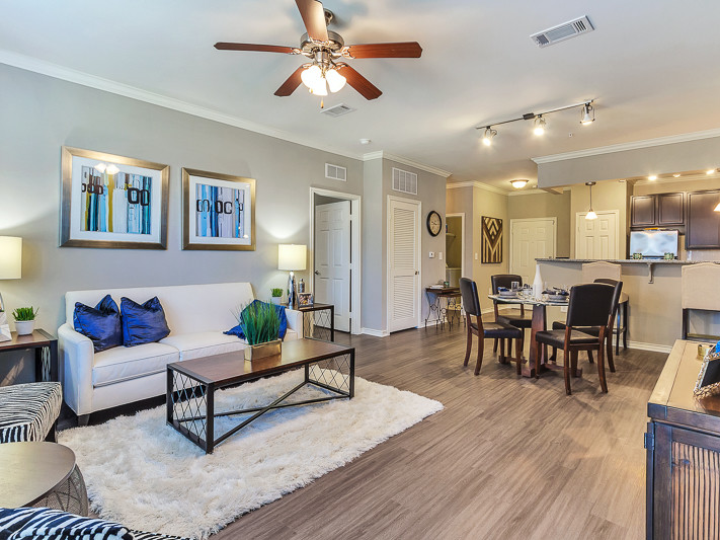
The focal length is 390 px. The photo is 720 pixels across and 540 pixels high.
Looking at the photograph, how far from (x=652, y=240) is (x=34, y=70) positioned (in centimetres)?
858

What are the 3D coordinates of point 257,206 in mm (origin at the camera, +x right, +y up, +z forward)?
(-1208, 757, 4704)

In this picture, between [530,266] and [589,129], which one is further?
[530,266]

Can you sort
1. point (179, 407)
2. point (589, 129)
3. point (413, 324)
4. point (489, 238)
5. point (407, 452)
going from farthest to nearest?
point (489, 238) > point (413, 324) > point (589, 129) > point (179, 407) > point (407, 452)

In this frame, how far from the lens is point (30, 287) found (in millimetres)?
3235

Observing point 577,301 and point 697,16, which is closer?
point 697,16

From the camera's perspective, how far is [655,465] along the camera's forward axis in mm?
1191

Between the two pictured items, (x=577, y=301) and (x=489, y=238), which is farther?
(x=489, y=238)

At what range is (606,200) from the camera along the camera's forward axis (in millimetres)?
6871

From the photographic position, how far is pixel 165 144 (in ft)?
13.0

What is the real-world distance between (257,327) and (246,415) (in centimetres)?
69

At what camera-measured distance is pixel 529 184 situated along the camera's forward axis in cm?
827

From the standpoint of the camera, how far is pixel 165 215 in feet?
12.9

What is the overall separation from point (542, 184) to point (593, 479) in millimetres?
4964

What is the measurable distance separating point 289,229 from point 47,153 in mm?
2439

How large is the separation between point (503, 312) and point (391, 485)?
6693 millimetres

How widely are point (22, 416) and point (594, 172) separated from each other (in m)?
6.41

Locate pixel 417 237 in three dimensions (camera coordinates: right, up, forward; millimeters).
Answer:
(980, 544, 6572)

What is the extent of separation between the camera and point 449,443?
2534 mm

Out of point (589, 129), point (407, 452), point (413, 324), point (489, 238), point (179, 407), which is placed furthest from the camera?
point (489, 238)

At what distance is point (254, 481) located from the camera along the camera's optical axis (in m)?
2.08

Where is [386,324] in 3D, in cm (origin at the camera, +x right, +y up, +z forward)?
(41, -84, 599)

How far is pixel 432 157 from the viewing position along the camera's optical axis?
6071mm
